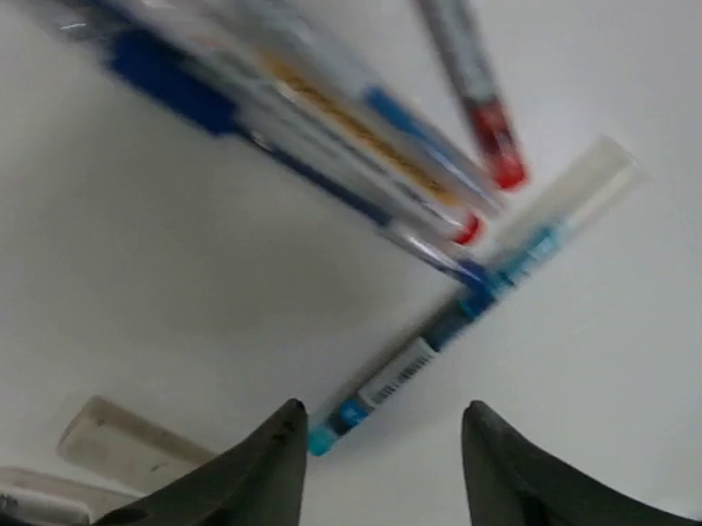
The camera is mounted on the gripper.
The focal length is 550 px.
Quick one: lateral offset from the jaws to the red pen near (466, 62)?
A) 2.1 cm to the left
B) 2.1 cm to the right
B

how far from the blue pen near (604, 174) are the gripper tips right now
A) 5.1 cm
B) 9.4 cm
B

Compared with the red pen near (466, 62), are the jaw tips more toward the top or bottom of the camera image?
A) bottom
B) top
A

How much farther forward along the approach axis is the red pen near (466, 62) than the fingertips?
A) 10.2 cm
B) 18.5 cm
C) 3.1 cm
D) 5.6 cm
D

